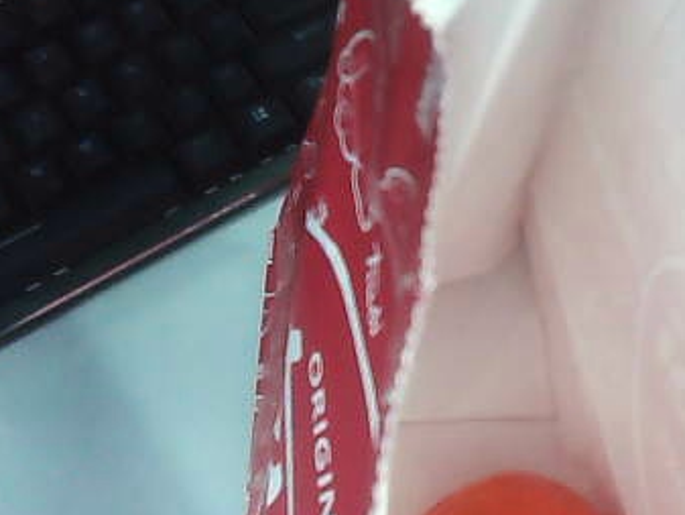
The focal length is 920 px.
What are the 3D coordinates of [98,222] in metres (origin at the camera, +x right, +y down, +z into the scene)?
(-0.088, -0.012, 0.354)

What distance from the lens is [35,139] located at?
361 mm

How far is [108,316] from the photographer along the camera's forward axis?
0.370 m

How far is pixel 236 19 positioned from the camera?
0.378m

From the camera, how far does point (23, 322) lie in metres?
0.353

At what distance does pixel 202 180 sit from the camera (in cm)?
36.0

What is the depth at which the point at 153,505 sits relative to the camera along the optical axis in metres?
0.342

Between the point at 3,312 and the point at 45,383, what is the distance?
32 mm

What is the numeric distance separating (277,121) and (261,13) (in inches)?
1.81

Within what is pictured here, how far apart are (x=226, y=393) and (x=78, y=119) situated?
117 millimetres

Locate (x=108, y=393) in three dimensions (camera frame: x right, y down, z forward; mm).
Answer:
(-87, 52, 359)

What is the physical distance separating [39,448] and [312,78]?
0.173 meters

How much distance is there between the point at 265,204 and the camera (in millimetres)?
383

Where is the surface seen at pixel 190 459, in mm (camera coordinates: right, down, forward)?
(-56, 75, 349)

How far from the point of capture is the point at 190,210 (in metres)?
0.362

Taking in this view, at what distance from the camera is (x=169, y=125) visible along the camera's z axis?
364 millimetres
